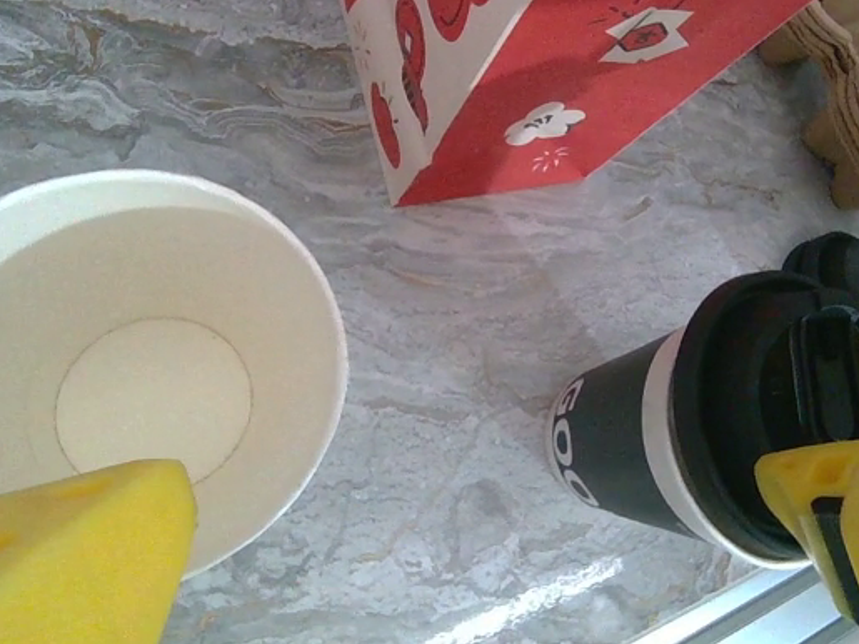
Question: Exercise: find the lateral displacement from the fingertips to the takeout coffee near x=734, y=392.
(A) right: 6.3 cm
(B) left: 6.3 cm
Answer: A

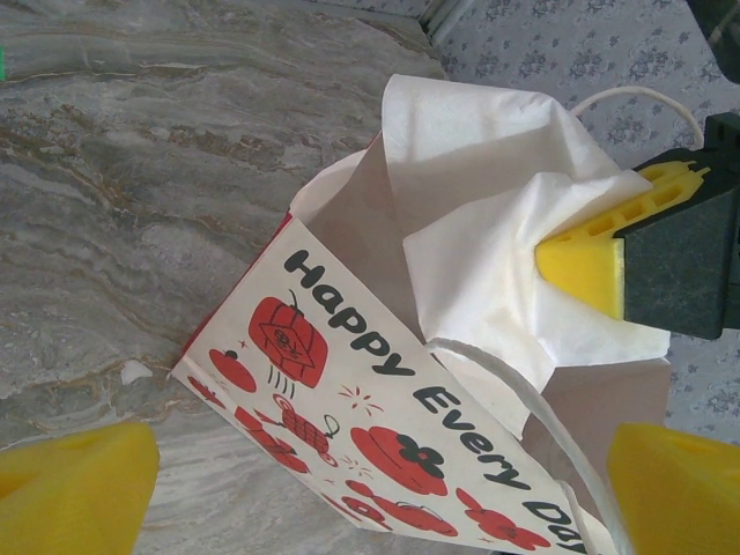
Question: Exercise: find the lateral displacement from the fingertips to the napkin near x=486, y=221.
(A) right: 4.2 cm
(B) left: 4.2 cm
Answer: A

